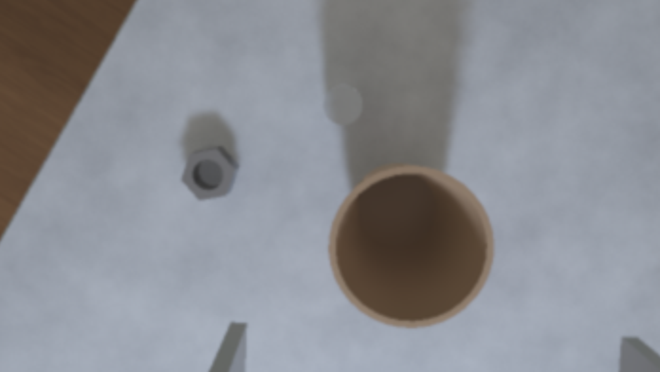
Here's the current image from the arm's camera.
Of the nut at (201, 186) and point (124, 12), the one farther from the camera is point (124, 12).
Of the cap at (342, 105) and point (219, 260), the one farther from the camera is point (219, 260).
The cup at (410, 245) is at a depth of 0.324m.
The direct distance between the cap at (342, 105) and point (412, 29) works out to 0.063m.
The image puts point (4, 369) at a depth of 0.352m.
